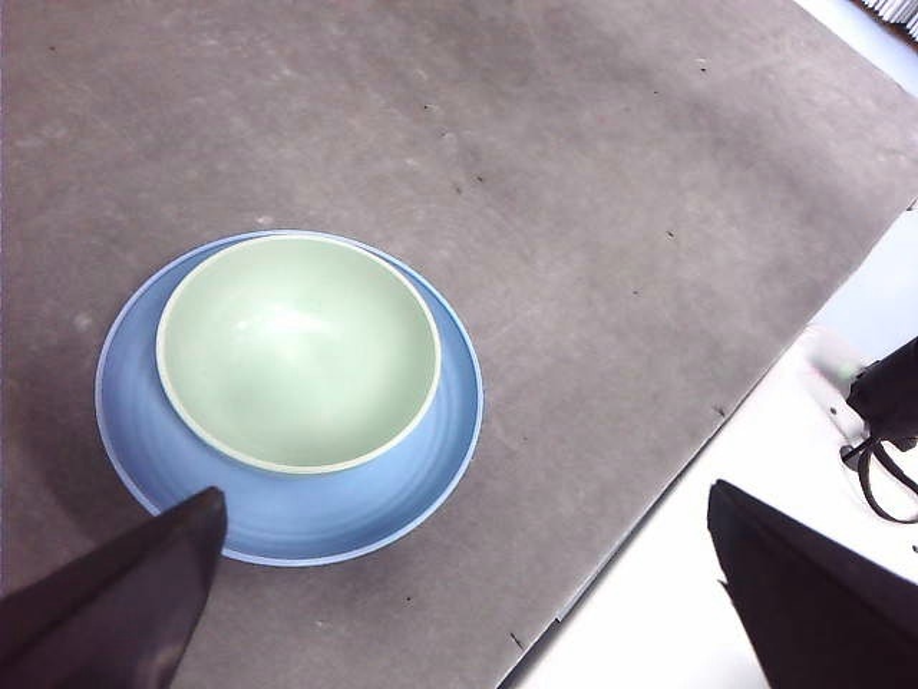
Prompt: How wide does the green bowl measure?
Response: 145 mm

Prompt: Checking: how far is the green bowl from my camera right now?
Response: 381 mm

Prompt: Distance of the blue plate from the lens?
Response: 375 mm

